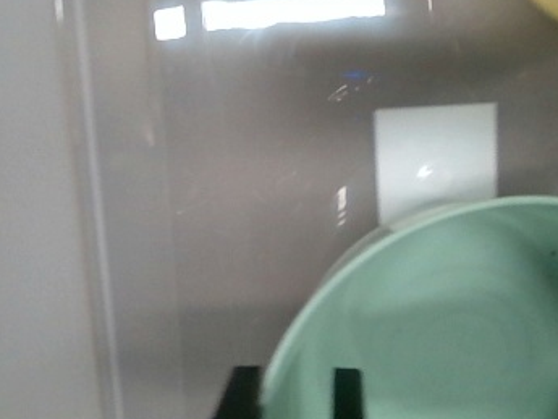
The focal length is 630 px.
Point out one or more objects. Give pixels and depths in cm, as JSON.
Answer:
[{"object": "bowl", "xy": [526, 379], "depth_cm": 18.8}]

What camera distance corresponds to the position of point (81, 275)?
8.03 inches

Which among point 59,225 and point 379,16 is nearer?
point 379,16

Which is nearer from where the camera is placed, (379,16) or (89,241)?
(379,16)

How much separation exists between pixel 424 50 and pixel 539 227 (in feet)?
0.196

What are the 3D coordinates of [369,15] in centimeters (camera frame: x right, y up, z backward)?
(2.6, 5.6, -17.6)

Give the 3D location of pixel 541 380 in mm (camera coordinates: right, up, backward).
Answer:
(81, -53, -188)

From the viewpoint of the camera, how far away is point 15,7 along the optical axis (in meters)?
0.187

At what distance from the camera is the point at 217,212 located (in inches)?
7.72

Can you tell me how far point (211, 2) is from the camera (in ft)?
0.596

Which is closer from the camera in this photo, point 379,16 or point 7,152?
point 379,16

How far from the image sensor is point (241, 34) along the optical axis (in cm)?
18.3

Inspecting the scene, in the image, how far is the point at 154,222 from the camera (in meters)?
0.199

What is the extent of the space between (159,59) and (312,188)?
5.9cm

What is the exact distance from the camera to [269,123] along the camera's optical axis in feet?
0.615

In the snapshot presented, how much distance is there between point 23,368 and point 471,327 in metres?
0.145

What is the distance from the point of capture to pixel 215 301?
0.665ft

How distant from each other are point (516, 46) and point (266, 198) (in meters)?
0.086
